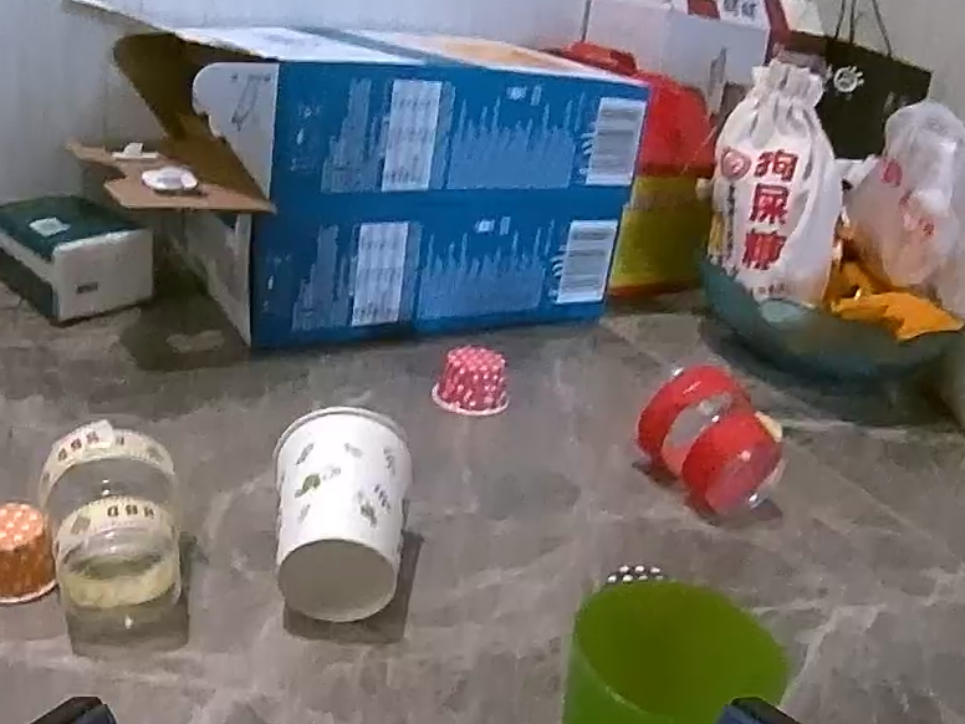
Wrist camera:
Q1. How far apart are the white paper cup seen at x=341, y=462 and the green cup seen at x=659, y=658 in real space, point to point?
A1. roughly 16.3 centimetres

Q2. To grasp the white paper cup seen at x=341, y=462, what opening width is needed?
A2. Just about 5.3 centimetres.

Q3. how long is the white paper cup seen at x=341, y=462
A3. My estimate is 9.7 centimetres.

Q4. Could you estimate how far the white paper cup seen at x=341, y=462 is from the camera?
A4. Estimated at 40.2 centimetres.

